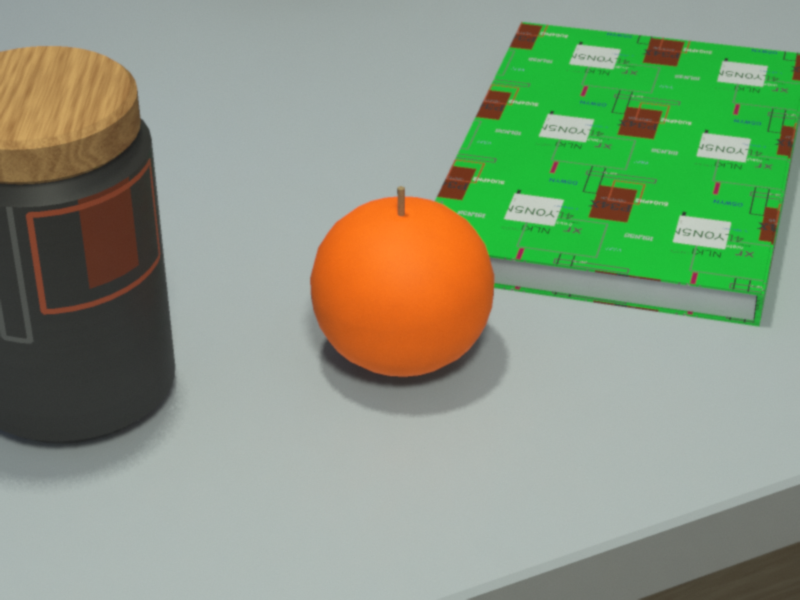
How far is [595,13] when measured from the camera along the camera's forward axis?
2.785 feet

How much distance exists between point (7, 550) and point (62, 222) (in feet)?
0.335

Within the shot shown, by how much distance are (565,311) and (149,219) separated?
164 millimetres

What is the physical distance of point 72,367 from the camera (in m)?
0.574

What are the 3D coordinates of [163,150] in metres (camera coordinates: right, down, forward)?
(-0.097, -0.061, 0.751)

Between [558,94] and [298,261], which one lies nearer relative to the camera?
[298,261]

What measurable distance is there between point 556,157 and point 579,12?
0.157 meters

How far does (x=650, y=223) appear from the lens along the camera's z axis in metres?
0.676

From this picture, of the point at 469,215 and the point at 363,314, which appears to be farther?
the point at 469,215

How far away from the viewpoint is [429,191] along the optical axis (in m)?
0.723

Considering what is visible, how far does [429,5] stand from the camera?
85.8 cm

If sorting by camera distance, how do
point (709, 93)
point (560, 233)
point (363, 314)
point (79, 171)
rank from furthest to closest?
point (709, 93), point (560, 233), point (363, 314), point (79, 171)

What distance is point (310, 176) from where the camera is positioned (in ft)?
2.406

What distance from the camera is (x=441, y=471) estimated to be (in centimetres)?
58.5

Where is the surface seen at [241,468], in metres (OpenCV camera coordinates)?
(-0.051, 0.054, 0.587)

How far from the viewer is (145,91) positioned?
79.3cm

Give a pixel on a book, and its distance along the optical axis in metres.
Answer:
(631, 170), 0.707 metres

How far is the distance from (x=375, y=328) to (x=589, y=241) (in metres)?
0.111
